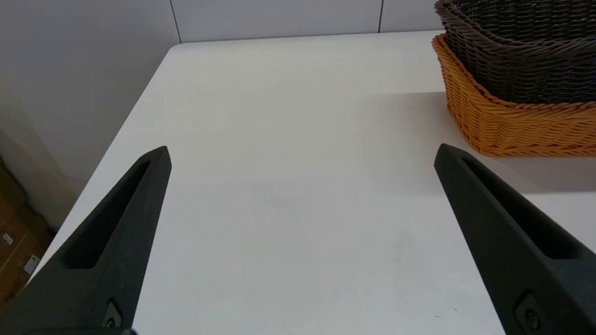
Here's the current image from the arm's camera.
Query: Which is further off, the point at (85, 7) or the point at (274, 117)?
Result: The point at (85, 7) is further.
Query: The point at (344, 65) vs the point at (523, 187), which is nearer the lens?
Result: the point at (523, 187)
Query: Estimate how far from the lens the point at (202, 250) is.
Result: About 330 mm from the camera.
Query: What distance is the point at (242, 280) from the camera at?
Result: Approximately 306 mm.
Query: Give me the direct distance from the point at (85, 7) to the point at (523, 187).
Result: Straight line: 763 mm.
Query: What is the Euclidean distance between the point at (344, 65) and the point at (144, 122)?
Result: About 338 mm apart.
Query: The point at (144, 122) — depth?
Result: About 492 mm from the camera.
